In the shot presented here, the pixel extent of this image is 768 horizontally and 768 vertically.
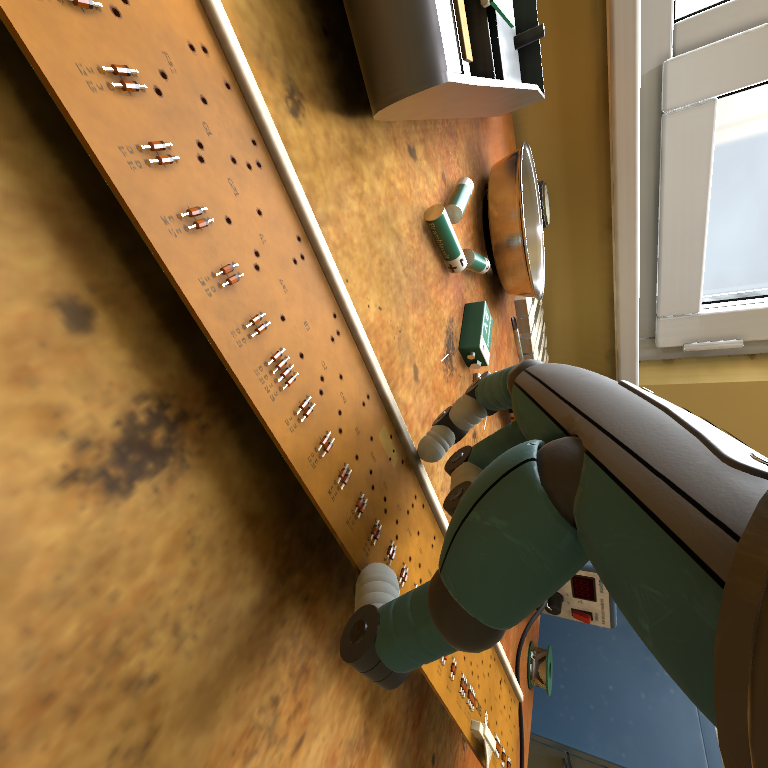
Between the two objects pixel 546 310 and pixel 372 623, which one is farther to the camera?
pixel 546 310

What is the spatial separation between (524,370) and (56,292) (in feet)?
0.364

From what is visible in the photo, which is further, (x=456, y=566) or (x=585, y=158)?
(x=585, y=158)

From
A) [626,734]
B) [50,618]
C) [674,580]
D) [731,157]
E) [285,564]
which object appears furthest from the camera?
[731,157]

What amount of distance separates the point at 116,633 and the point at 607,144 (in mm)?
705

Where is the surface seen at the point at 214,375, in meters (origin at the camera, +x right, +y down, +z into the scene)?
(-0.046, -0.002, 0.104)

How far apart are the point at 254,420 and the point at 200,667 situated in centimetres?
6.3

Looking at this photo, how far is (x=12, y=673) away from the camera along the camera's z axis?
0.217 feet

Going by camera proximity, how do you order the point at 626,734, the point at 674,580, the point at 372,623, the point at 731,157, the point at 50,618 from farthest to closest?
the point at 731,157 > the point at 626,734 > the point at 372,623 > the point at 50,618 > the point at 674,580

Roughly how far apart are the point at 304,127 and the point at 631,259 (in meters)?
0.567

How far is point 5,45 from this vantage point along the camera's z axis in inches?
2.72

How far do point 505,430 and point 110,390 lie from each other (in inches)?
4.44

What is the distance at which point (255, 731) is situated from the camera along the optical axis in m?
0.110

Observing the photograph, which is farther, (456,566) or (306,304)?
(306,304)

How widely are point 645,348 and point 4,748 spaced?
0.896 metres

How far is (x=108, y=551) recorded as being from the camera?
0.080 meters

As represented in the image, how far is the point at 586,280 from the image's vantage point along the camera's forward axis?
64.3cm

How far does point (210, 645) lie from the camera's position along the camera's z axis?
0.099 metres

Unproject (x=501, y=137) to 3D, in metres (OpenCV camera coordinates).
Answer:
(0.145, -0.304, 0.476)

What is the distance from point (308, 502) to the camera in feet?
0.442

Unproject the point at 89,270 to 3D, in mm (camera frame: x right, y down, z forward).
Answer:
(-60, -23, 79)

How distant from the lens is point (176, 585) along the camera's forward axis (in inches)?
3.63

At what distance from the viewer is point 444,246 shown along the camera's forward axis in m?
0.251
